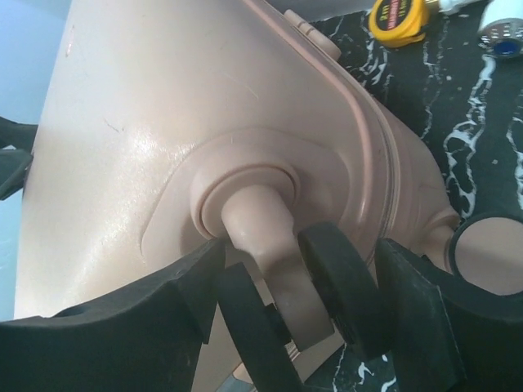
Q: To pick up the caster wheel near column 340, row 278, how wide is it across? Report lengths in inches.
A: 0.8 inches
Q: Estimate the actual length of the caster wheel near column 340, row 278. Report lengths in inches.
A: 2.0 inches
Q: Depth estimate for the caster wheel near column 340, row 278, please. Report lengths in inches.
A: 4.6 inches
